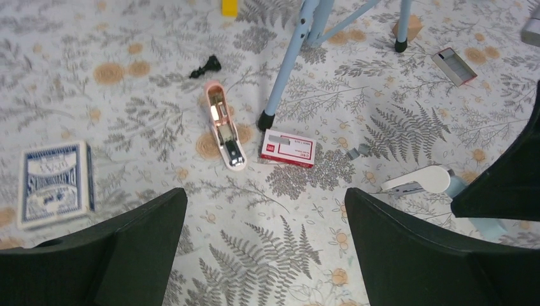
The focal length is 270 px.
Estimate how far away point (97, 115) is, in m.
0.352
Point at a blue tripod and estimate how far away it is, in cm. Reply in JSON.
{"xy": [308, 20], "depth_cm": 27.9}
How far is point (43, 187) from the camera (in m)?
0.290
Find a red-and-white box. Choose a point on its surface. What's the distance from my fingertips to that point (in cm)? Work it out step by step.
Where the fingertips would meet: at (267, 190), depth ≈ 14.9 cm
Red-and-white box: at (287, 148), depth ≈ 35.0 cm
Forward = object depth − fingertip depth = 35.0 − 14.9 = 20.1 cm
Right of the fingertips ≈ 2.3 cm
Down from the fingertips ≈ -2.9 cm
Straight-line distance = √(forward² + right² + down²) = √(20.1² + 2.3² + (-2.9)²) = 20.4 cm
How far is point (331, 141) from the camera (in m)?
0.381
